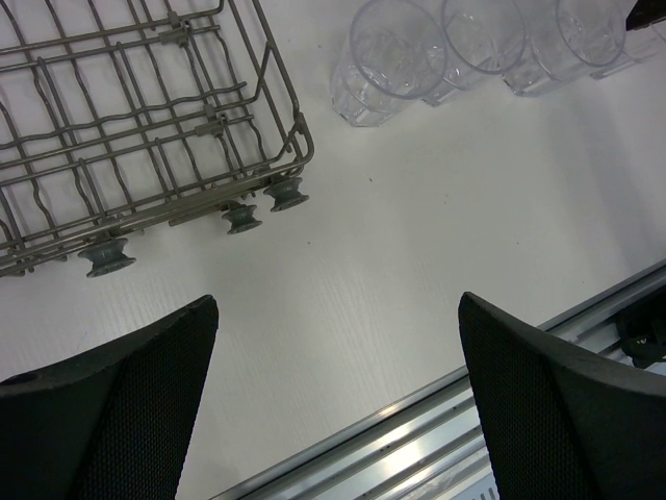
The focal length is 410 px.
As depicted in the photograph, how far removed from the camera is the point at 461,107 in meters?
0.431

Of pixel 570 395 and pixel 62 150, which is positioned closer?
pixel 570 395

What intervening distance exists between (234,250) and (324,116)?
152mm

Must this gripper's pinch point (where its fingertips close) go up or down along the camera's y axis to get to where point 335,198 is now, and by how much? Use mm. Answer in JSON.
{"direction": "up", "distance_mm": 68}

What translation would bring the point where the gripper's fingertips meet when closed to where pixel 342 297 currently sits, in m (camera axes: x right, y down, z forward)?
(0.005, 0.023, 0.227)

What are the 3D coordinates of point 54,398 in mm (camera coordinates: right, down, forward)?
(-48, 25, 69)

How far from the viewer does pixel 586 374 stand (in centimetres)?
7.3

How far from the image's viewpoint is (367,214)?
15.34 inches

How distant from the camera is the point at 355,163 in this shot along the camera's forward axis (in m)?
0.390

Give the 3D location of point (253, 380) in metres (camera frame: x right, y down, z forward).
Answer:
(-0.073, 0.110, 0.347)

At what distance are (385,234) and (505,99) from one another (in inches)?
8.39

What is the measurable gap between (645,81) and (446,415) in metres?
0.487

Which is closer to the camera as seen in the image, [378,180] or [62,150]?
[62,150]

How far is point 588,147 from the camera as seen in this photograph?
47.8 cm

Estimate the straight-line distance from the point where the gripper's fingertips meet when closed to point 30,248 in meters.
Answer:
0.226

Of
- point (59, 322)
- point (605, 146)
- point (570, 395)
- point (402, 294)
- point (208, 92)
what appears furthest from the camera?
point (605, 146)

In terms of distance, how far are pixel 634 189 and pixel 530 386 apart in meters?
0.528

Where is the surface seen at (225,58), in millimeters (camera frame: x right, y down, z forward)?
(-102, -172, 361)

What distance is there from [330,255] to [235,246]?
3.34 inches

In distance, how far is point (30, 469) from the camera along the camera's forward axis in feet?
0.214

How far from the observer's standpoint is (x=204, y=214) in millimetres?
328

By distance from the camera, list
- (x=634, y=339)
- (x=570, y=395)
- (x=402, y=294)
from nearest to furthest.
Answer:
(x=570, y=395), (x=402, y=294), (x=634, y=339)

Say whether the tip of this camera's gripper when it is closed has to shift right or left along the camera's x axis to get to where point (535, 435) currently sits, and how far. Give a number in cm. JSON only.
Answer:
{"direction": "right", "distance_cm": 4.4}

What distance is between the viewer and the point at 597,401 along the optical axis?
64 millimetres

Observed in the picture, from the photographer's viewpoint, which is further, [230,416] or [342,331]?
[342,331]

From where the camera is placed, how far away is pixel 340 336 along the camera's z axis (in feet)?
1.223

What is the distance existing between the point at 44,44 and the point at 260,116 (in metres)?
0.173
